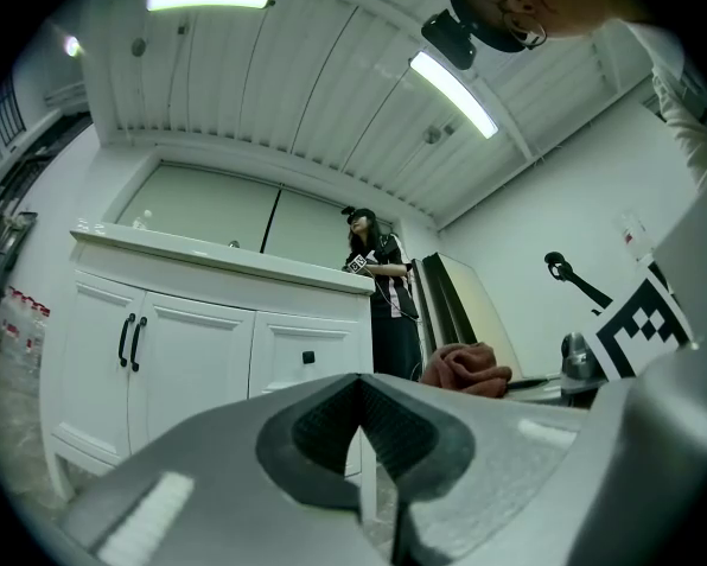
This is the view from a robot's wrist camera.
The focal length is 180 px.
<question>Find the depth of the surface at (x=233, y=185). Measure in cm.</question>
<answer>179.4</answer>
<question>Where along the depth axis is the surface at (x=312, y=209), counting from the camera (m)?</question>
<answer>2.213</answer>
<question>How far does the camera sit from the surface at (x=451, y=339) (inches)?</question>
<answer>67.8</answer>
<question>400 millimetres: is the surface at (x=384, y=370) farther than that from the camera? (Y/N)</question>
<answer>Y</answer>
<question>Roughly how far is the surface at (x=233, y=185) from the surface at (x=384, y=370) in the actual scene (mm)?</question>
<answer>2515</answer>
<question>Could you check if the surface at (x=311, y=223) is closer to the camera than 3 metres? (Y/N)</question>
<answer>Y</answer>
